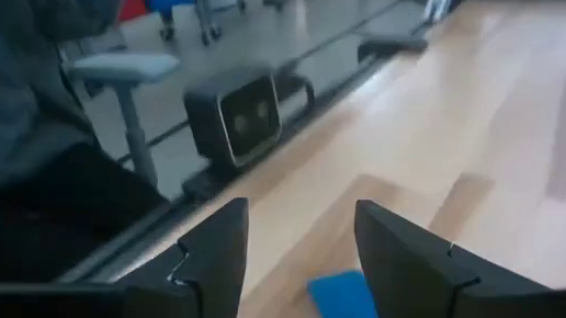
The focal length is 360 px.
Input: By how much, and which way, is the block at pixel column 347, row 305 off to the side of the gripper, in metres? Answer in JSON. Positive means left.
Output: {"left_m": -0.018}
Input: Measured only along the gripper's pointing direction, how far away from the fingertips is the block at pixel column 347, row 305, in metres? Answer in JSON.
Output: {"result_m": 0.006}
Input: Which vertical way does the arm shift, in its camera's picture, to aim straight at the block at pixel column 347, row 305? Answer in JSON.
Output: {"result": "down"}
